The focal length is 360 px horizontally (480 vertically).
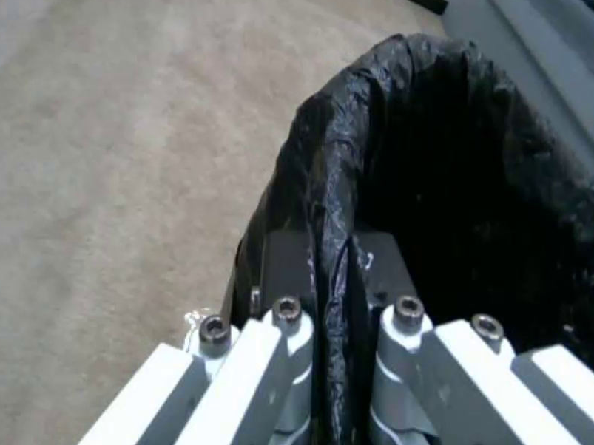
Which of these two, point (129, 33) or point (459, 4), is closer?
point (129, 33)

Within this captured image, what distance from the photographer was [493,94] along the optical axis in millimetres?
179

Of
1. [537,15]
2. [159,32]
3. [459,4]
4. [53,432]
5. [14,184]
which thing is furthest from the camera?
[459,4]

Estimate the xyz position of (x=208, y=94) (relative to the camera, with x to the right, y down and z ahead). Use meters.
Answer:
(-0.172, -0.187, 0.704)

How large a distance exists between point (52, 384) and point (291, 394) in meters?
0.393

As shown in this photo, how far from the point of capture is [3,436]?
33.4 centimetres

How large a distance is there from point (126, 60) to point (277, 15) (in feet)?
1.491

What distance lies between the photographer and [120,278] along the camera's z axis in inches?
17.86

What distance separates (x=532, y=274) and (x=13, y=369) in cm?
46.5

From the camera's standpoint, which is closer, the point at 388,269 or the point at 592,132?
the point at 388,269

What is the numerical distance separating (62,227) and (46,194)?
0.048 m

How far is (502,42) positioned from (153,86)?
0.986m

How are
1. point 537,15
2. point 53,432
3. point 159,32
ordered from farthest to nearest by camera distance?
point 537,15, point 159,32, point 53,432

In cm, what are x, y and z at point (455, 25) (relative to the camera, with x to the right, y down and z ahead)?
(59.0, -55.1, 135.1)

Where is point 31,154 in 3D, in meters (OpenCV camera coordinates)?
(-0.373, -0.072, 0.500)

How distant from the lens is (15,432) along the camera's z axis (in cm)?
33.8

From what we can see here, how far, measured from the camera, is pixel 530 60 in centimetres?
95.5

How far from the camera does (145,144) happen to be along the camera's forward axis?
58.2 cm

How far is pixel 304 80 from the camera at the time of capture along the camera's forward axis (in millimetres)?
857

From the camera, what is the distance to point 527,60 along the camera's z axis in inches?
37.93

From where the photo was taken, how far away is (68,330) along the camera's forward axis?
401mm

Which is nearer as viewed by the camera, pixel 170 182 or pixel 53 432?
pixel 53 432

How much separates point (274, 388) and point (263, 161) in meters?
0.601
